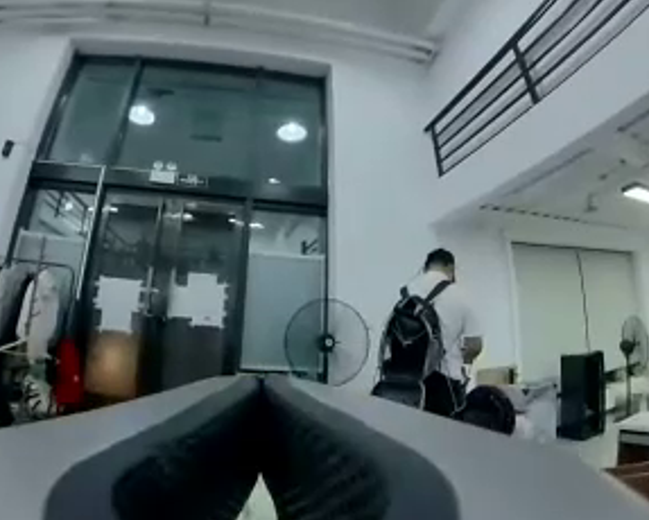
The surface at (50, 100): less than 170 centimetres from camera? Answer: nope
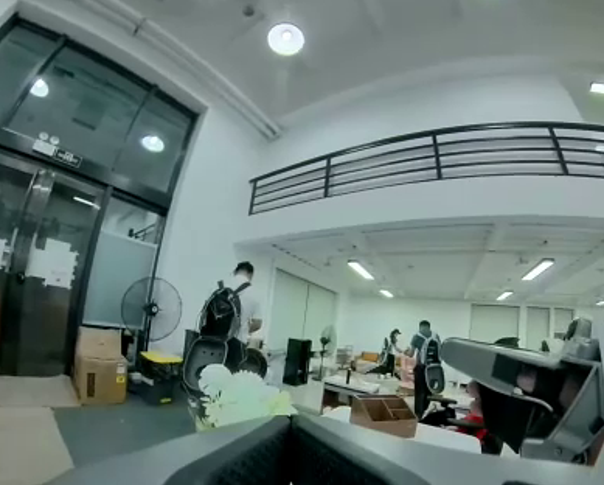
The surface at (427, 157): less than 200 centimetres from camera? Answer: nope
